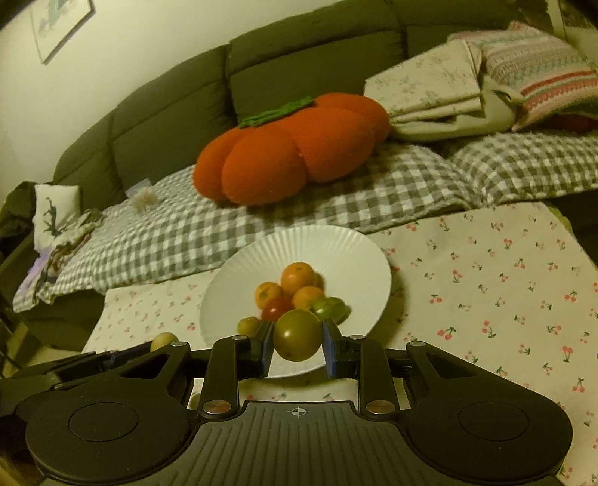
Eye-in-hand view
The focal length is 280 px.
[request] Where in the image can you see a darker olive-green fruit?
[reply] (x=297, y=335)
